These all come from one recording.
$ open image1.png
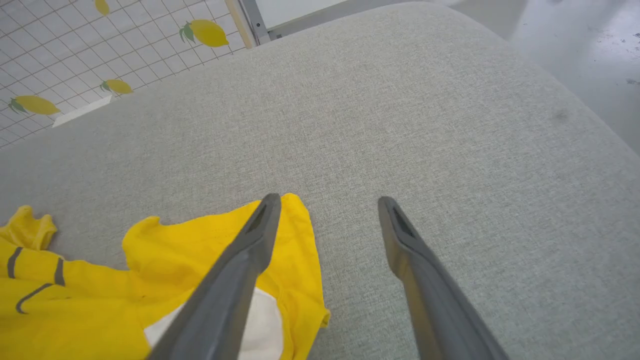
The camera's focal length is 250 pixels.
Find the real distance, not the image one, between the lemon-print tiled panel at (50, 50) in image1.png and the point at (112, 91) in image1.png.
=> 16.5 centimeters.
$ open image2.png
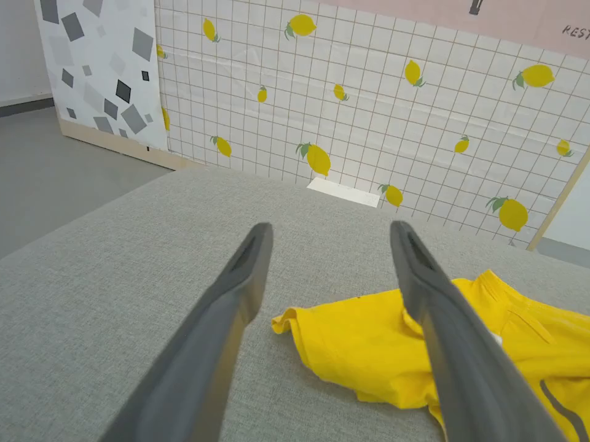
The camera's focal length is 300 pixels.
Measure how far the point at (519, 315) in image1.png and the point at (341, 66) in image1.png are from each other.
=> 24.8 centimeters.
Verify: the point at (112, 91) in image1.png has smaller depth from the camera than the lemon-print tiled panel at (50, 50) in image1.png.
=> No.
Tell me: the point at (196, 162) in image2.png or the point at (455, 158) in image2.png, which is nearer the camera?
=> The point at (455, 158) in image2.png.
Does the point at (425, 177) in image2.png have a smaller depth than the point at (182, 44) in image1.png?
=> No.
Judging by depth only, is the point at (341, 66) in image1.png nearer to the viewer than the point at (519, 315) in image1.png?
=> No.
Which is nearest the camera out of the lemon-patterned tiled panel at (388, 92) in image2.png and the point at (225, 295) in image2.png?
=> The point at (225, 295) in image2.png.
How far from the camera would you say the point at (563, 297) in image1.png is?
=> 12.9 centimeters.
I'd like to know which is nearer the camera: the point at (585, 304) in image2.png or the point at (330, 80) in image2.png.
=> The point at (585, 304) in image2.png.
